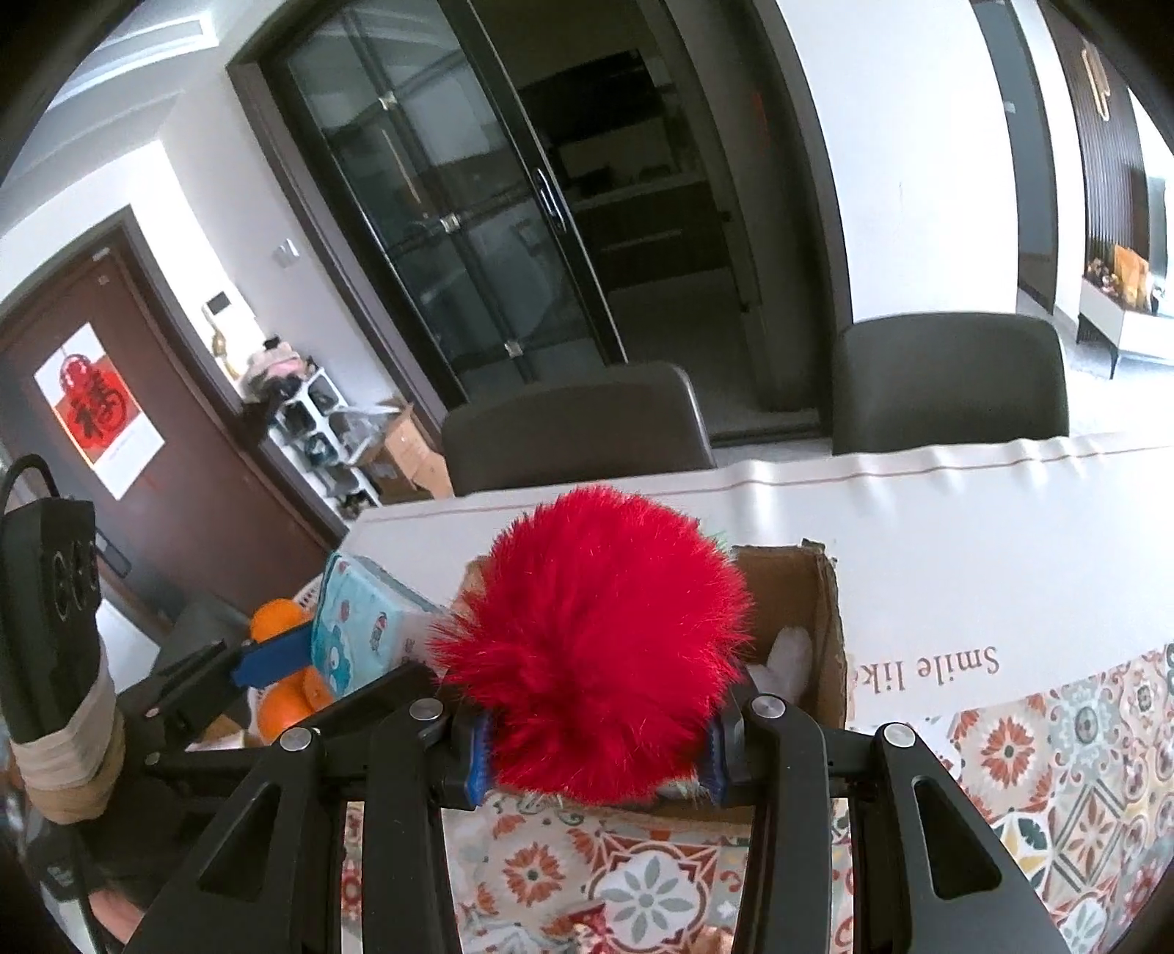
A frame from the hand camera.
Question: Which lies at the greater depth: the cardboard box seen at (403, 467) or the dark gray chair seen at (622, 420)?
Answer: the cardboard box

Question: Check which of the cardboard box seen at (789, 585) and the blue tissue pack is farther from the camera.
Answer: the cardboard box

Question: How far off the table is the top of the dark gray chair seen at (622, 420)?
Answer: 11cm

